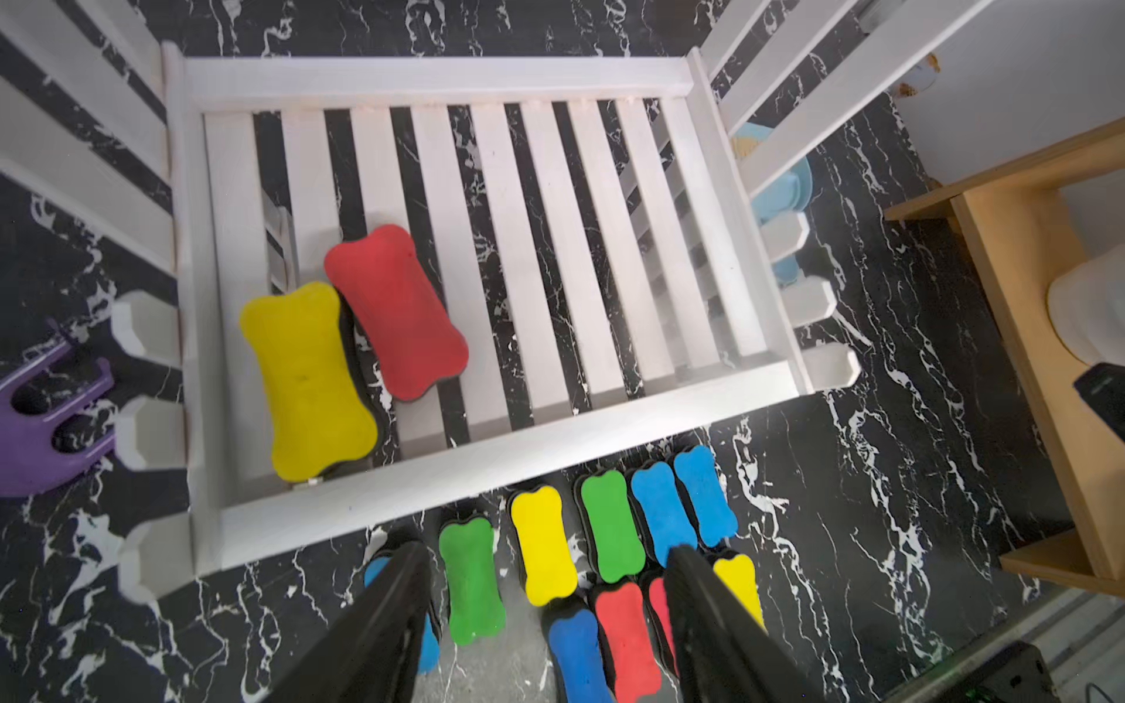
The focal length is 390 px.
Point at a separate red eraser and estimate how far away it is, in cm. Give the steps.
Position in the image: (372, 269)
Edge pixels: (360, 240), (435, 382)
Apparent span = sqrt((435 - 360)^2 + (382 - 240)^2) = 161 px
Physical span: about 6.5 cm
Distance = focal length * physical span / apparent span = 390 * 6.5 / 161 = 15.7 cm
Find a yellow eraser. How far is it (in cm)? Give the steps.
Position in the image: (326, 430)
Edge pixels: (281, 296), (331, 465)
Apparent span = sqrt((331 - 281)^2 + (465 - 296)^2) = 176 px
Physical span: about 6.6 cm
Distance = focal length * physical span / apparent span = 390 * 6.6 / 176 = 14.6 cm
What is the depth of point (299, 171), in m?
0.18
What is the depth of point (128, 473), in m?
0.25
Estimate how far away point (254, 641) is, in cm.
24.9
